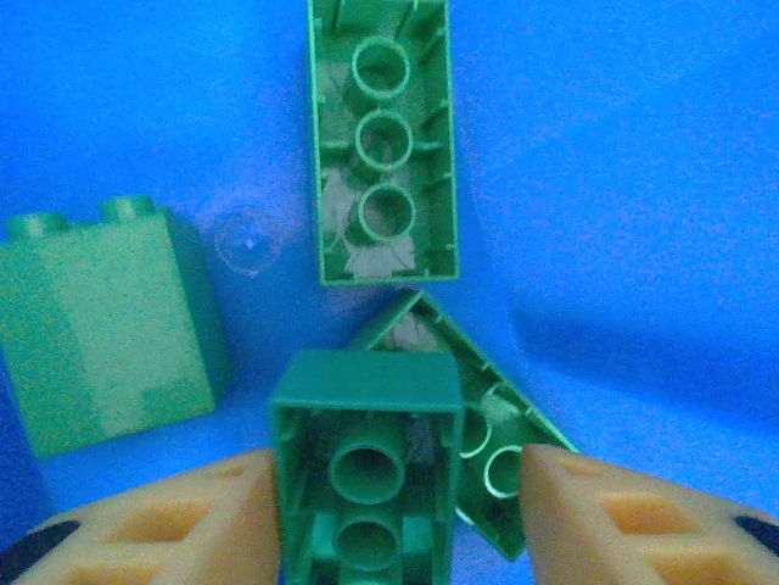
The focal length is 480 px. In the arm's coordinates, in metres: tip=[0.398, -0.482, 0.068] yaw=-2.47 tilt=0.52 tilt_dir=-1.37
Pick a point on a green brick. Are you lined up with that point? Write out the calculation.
Green brick: pixel (366, 427)
Going straight down, the gripper lands at: (402, 473)
Offset right in the image ≈ -0.008 m
Offset up in the image ≈ 0.012 m
Image right, in the arm's axes = (cos(yaw), sin(yaw)) = (cos(-2.47), sin(-2.47)) = (-0.783, -0.622)
Image up, in the arm's axes = (-sin(yaw), cos(yaw)) = (0.622, -0.783)
Move = offset right · image right + offset up · image up = -0.008 · (-0.783, -0.622) + 0.012 · (0.622, -0.783) = (0.014, -0.004) m
Goal = tip + move = (0.398, -0.482) + (0.014, -0.004) = (0.412, -0.486) m
Length of the move = √(0.014² + (-0.004)²) = 0.015 m
Lined up (within 0.02 m)? 0.015 < 0.02, so yes
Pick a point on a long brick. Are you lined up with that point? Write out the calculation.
Long brick: pixel (384, 146)
Going straight down, the gripper lands at: (402, 473)
Offset right in the image ≈ 0.002 m
Offset up in the image ≈ 0.071 m
Image right, in the arm's axes = (cos(yaw), sin(yaw)) = (cos(-2.47), sin(-2.47)) = (-0.783, -0.622)
Image up, in the arm's axes = (-sin(yaw), cos(yaw)) = (0.622, -0.783)
Move = offset right · image right + offset up · image up = 0.002 · (-0.783, -0.622) + 0.071 · (0.622, -0.783) = (0.043, -0.057) m
Goal = tip + move = (0.398, -0.482) + (0.043, -0.057) = (0.441, -0.539) m
Length of the move = √(0.043² + (-0.057)²) = 0.071 m
Lined up (within 0.02 m)? 0.071 ≥ 0.02, so no
